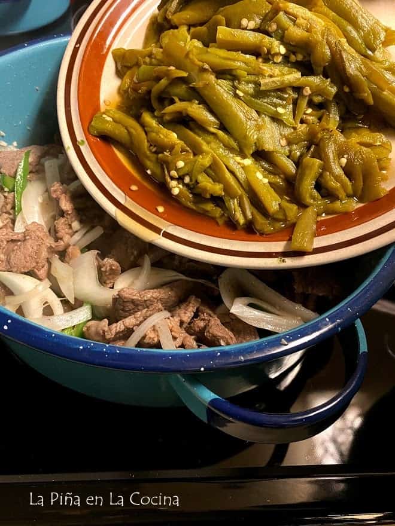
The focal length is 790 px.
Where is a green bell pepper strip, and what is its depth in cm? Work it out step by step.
Location: (21, 181)
Endpoints: (15, 216), (26, 151)
Span in the image = √((26 - 15)² + (216 - 151)²) = 66 px
Real span ≈ 4.6 cm
Depth = focal length × real span / span in the image = 790 × 4.6 / 66 = 55.1 cm
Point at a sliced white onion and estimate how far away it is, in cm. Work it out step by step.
Location: (154, 278)
Endpoints: (117, 278), (215, 287)
Span in the image = √((215 - 117)² + (287 - 278)²) = 98 px
Real span ≈ 6.4 cm
Depth = focal length × real span / span in the image = 790 × 6.4 / 98 = 51.6 cm
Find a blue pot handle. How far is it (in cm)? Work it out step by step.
Location: (277, 422)
Endpoints: (203, 420), (361, 381)
Span in the image = √((361 - 203)² + (420 - 381)²) = 163 px
Real span ≈ 9.1 cm
Depth = focal length × real span / span in the image = 790 × 9.1 / 163 = 44.1 cm
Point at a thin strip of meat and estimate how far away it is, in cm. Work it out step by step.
Location: (149, 298)
Endpoints: (113, 306), (191, 288)
Span in the image = √((191 - 113)² + (306 - 288)²) = 80 px
Real span ≈ 5.0 cm
Depth = focal length × real span / span in the image = 790 × 5.0 / 80 = 49.4 cm
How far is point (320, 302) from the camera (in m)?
0.52
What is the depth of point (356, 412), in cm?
52.7
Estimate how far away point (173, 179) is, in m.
0.49
